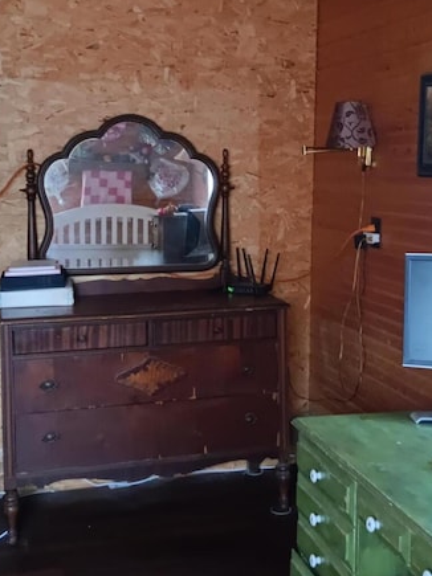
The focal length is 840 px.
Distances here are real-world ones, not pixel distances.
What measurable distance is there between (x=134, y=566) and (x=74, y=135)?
71.1 inches

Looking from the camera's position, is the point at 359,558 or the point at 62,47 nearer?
the point at 359,558

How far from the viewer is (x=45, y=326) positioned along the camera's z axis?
3.27m

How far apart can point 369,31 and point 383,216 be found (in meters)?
0.78

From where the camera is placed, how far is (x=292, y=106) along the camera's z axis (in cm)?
396

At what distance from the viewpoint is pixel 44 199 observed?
145 inches

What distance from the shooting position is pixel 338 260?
3752 millimetres

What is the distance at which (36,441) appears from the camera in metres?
3.32

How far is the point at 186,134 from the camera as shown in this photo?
3846mm

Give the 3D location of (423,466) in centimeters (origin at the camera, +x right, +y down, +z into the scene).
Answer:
(50, 43, 205)

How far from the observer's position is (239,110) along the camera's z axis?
3.90 m

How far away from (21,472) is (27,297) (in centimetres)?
68

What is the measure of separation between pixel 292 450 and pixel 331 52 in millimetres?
1788

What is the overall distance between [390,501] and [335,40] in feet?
7.98

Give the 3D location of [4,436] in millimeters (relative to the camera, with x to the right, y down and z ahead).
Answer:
(-813, 568, 3299)

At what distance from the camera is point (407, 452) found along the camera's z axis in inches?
84.5

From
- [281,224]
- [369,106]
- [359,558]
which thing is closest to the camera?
[359,558]

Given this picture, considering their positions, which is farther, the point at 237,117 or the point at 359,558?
the point at 237,117

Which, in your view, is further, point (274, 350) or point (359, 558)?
point (274, 350)

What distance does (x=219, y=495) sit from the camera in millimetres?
3745

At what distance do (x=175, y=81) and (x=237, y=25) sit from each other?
15.7 inches

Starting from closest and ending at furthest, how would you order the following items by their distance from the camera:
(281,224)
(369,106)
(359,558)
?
(359,558), (369,106), (281,224)

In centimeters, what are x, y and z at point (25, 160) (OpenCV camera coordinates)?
(-83, -56, 367)
